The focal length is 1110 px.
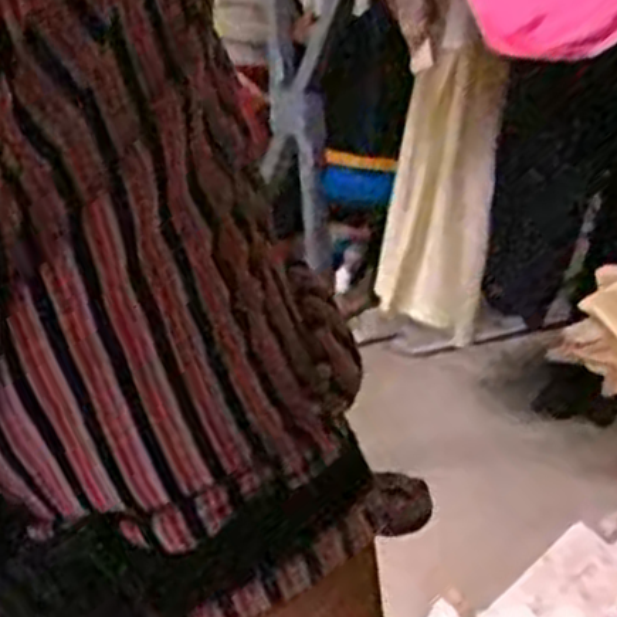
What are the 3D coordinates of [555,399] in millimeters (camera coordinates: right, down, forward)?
(348, 127, 1559)

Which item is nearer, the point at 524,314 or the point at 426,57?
the point at 426,57

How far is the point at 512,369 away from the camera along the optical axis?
1664 millimetres

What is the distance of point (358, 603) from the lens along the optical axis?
0.28 meters

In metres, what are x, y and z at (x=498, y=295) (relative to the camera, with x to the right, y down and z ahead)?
(0.291, -0.020, 1.692)

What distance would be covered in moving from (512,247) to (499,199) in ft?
0.25

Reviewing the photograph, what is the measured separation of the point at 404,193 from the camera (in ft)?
5.82

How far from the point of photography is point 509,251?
1.62 m

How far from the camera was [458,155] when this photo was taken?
5.474ft

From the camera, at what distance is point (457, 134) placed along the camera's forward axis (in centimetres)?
167.4

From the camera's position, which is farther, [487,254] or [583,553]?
[487,254]

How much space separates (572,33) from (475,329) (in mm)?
727

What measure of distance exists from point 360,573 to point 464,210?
56.38 inches

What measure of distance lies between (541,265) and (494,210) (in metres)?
0.12

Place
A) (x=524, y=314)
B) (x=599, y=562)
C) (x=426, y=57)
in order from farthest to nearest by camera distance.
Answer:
1. (x=524, y=314)
2. (x=426, y=57)
3. (x=599, y=562)

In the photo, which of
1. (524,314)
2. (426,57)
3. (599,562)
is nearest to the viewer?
(599,562)

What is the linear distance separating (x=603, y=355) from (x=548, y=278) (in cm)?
82.8

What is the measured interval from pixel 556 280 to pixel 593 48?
517mm

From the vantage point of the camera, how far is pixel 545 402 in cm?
158.7

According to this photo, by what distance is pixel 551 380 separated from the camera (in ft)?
5.18

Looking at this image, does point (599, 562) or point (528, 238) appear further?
point (528, 238)

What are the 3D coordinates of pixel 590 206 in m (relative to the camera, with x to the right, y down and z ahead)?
(0.365, -0.132, 1.419)

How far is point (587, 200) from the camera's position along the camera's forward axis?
56.01 inches
